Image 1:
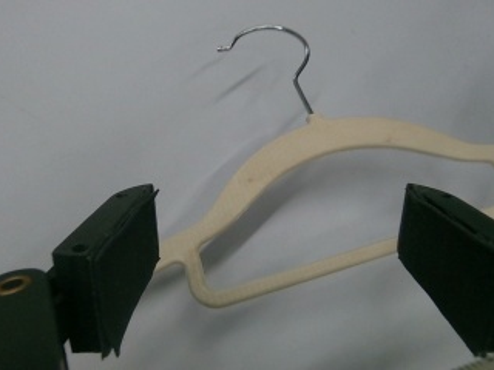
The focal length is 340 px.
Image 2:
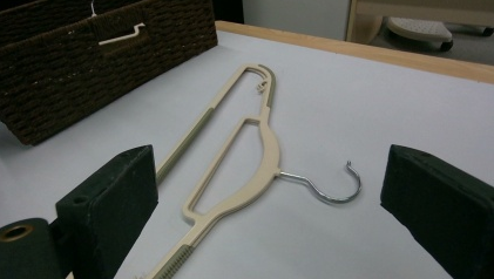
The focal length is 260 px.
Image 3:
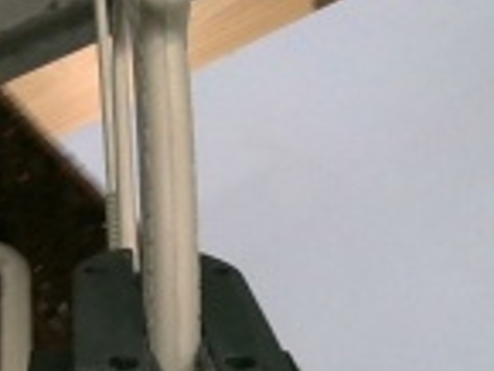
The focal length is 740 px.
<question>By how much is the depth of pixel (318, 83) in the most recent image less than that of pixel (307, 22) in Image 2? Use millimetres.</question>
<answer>938 mm.</answer>
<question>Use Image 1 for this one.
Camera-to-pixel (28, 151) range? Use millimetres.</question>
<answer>181 mm.</answer>
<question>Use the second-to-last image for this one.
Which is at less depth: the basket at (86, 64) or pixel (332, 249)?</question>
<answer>Pixel (332, 249).</answer>
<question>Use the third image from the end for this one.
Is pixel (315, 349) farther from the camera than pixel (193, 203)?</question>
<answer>No.</answer>
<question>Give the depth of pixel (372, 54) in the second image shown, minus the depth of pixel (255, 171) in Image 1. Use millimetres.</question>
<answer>318 mm.</answer>
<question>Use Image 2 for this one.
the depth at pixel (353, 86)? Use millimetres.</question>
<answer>365 mm.</answer>
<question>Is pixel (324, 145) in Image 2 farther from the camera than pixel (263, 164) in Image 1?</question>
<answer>Yes.</answer>
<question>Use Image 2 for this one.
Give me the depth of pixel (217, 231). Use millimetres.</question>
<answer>228 mm.</answer>
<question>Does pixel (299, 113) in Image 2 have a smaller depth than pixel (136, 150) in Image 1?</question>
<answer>No.</answer>
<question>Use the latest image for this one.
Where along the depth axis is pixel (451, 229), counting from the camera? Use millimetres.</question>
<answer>468 mm.</answer>
